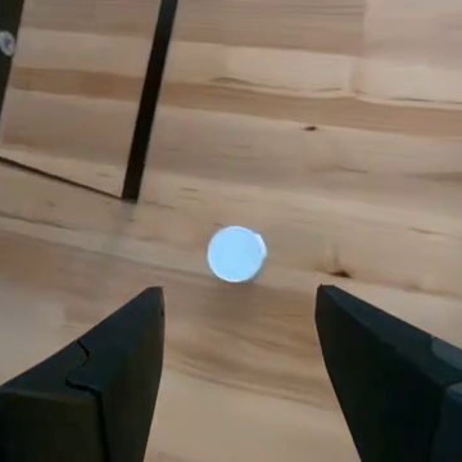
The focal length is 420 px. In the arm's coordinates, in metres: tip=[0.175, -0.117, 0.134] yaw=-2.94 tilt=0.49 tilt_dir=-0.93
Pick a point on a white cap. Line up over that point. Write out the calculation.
White cap: at (238, 249)
Going straight down, the gripper lands at: (279, 282)
Offset right in the picture ≈ -0.016 m
Offset up in the picture ≈ 0.018 m
Picture right, in the arm's axes = (cos(yaw), sin(yaw)) = (cos(-2.94), sin(-2.94)) = (-0.980, -0.200)
Picture up, in the arm's axes = (-sin(yaw), cos(yaw)) = (0.200, -0.980)
Move = offset right · picture right + offset up · picture up = -0.016 · (-0.980, -0.200) + 0.018 · (0.200, -0.980) = (0.019, -0.014) m
Target = tip + move = (0.175, -0.117) + (0.019, -0.014) = (0.194, -0.131) m
Distance to move = √(0.019² + (-0.014)²) = 0.024 m
Lined up before the move (within 0.02 m)? 0.024 ≥ 0.02, so no
